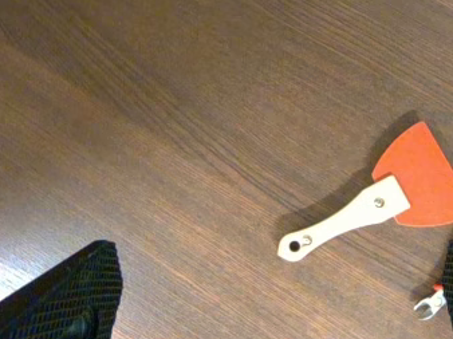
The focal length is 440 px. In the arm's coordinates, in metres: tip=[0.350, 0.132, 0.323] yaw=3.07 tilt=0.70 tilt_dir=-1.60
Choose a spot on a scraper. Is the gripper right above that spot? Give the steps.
Scraper: pixel (416, 194)
Spot straight below the gripper: (296, 226)
Error right in the picture ≈ 0.114 m
Error up in the picture ≈ 0.031 m
Picture right, in the arm's axes = (cos(yaw), sin(yaw)) = (cos(3.07), sin(3.07)) = (-0.997, 0.072)
Picture up, in the arm's axes = (-sin(yaw), cos(yaw)) = (-0.072, -0.997)
Move = error right × picture right + error up × picture up = 0.114 × (-0.997, 0.072) + 0.031 × (-0.072, -0.997) = (-0.116, -0.023) m
New position = tip + move = (0.350, 0.132) + (-0.116, -0.023) = (0.234, 0.109) m
Distance to move = √((-0.116)² + (-0.023)²) = 0.118 m
Lined up (within 0.02 m)? 0.118 ≥ 0.02, so no
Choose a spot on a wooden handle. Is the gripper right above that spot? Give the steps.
Wooden handle: pixel (381, 201)
Spot straight below the gripper: (296, 226)
Error right in the picture ≈ 0.081 m
Error up in the picture ≈ 0.024 m
Picture right, in the arm's axes = (cos(yaw), sin(yaw)) = (cos(3.07), sin(3.07)) = (-0.997, 0.072)
Picture up, in the arm's axes = (-sin(yaw), cos(yaw)) = (-0.072, -0.997)
Move = error right × picture right + error up × picture up = 0.081 × (-0.997, 0.072) + 0.024 × (-0.072, -0.997) = (-0.082, -0.018) m
New position = tip + move = (0.350, 0.132) + (-0.082, -0.018) = (0.268, 0.114) m
Distance to move = √((-0.082)² + (-0.018)²) = 0.084 m
Lined up (within 0.02 m)? 0.084 ≥ 0.02, so no
